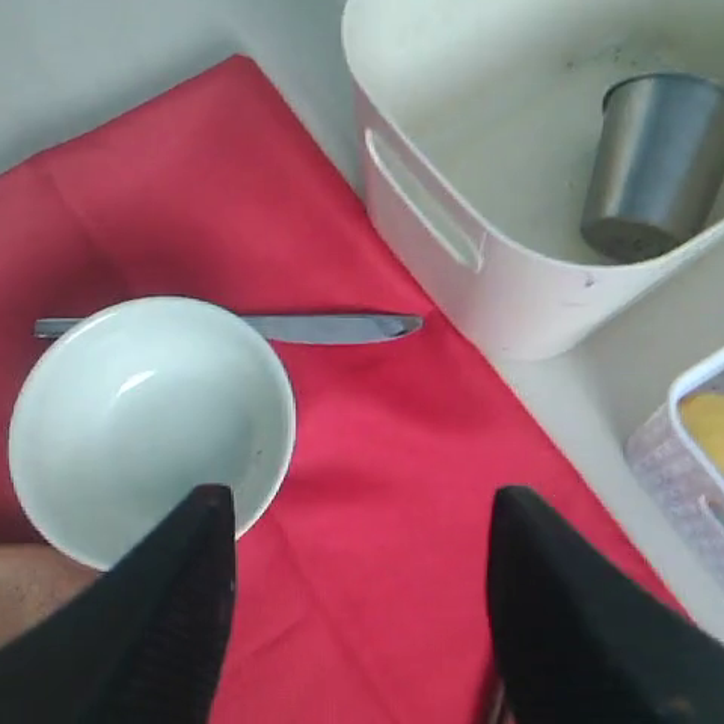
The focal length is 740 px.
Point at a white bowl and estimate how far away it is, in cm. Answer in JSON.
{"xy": [162, 398], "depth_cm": 38.5}
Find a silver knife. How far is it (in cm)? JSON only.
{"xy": [282, 328], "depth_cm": 40.3}
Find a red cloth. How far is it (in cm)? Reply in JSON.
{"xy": [205, 196], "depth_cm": 42.7}
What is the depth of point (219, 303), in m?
0.408
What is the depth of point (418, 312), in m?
0.405
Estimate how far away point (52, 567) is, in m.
0.355
